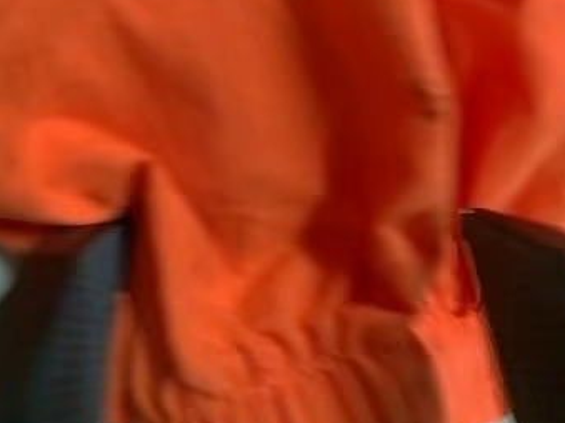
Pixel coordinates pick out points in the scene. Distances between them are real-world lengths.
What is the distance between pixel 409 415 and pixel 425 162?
39 millimetres

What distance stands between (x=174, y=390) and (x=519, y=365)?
1.84 inches

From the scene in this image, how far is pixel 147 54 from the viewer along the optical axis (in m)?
0.089

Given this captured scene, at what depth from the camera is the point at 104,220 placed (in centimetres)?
8.5

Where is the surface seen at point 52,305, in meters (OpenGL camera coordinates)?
(-0.025, -0.010, -0.071)

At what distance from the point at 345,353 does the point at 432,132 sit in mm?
37

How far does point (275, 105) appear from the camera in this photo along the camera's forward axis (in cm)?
9.7

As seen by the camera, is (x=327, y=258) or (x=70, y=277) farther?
(x=327, y=258)

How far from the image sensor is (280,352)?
103 millimetres

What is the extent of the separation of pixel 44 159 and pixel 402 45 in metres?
0.052

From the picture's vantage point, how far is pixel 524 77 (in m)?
0.105

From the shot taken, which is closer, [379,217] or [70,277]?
[70,277]

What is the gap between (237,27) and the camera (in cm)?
9.2

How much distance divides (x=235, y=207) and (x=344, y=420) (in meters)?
0.037

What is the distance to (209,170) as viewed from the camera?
0.096 m

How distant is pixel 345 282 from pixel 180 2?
51mm

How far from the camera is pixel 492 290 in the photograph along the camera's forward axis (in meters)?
0.096

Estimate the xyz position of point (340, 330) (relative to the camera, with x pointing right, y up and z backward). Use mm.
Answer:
(9, -19, -107)

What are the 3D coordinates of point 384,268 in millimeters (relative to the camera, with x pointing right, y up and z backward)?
(16, -9, -107)

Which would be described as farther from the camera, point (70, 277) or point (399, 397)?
point (399, 397)

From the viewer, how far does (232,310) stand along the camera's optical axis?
102mm
